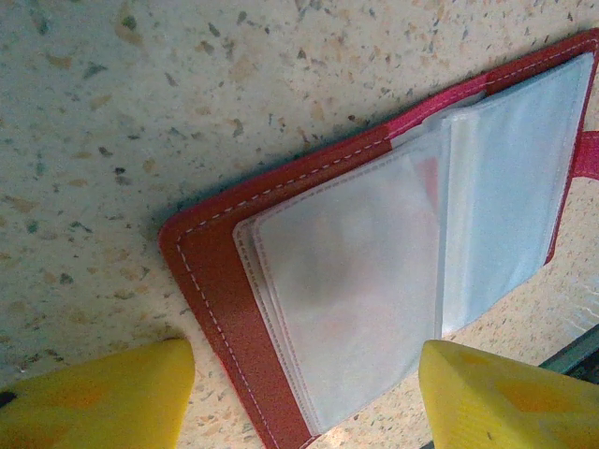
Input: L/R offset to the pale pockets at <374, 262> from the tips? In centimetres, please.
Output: 1.9 cm to the right
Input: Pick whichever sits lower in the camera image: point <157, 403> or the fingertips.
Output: point <157, 403>
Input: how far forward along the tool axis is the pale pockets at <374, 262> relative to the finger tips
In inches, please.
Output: 0.7 in
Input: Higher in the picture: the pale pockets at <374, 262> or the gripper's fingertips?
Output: the pale pockets at <374, 262>
